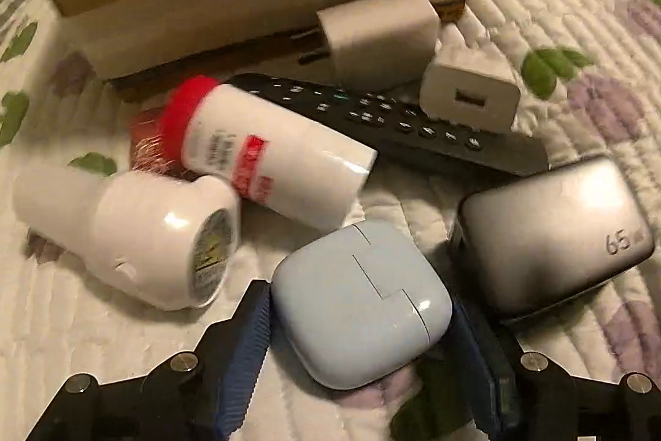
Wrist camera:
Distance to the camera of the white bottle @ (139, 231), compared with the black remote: closer.
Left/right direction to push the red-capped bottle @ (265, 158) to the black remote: right.
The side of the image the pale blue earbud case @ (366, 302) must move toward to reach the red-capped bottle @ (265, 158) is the left.
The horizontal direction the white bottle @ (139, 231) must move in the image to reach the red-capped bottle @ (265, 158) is right.
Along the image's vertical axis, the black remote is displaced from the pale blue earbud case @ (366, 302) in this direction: up.
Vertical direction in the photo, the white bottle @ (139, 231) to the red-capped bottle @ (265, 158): up.
